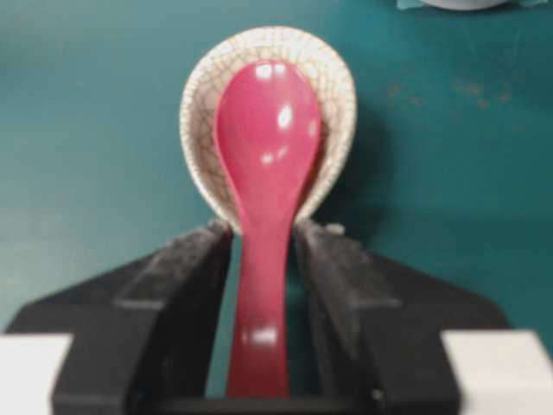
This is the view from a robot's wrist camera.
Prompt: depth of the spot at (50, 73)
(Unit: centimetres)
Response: 26.1 centimetres

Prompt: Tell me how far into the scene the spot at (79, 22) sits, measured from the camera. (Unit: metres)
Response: 0.278 metres

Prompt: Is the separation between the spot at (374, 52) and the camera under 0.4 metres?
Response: yes

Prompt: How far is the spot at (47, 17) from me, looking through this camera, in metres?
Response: 0.282 metres

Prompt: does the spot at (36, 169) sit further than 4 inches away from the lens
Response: yes

